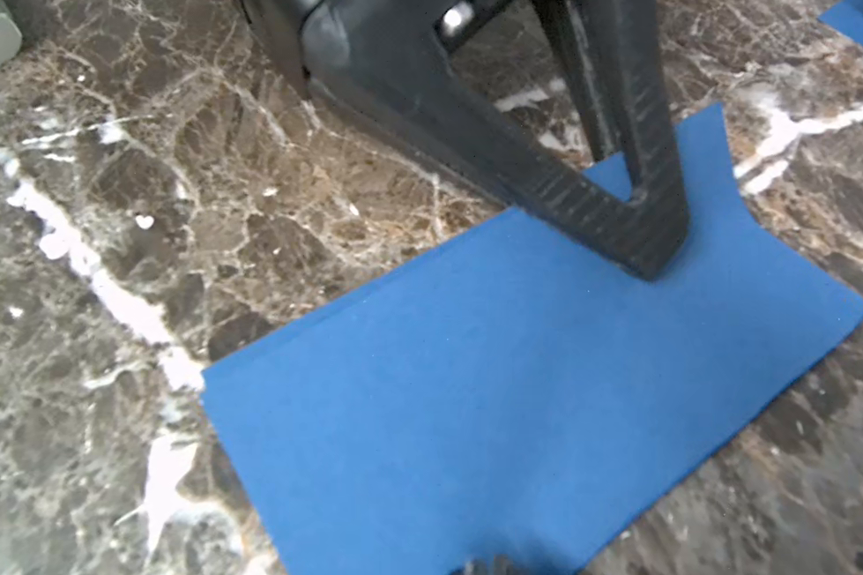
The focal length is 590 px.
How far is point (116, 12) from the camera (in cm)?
19.5
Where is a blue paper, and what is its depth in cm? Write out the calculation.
Location: (483, 406)
Edge pixels: (282, 559), (825, 273)
Size in the image = sqrt((825 - 282)**2 + (559 - 273)**2) = 614 px
Physical size ~ 12.4 cm
Distance from the camera = focal length * physical size / size in the image = 590 * 12.4 / 614 = 11.9 cm
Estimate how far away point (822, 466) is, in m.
0.11
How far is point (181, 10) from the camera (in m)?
0.20
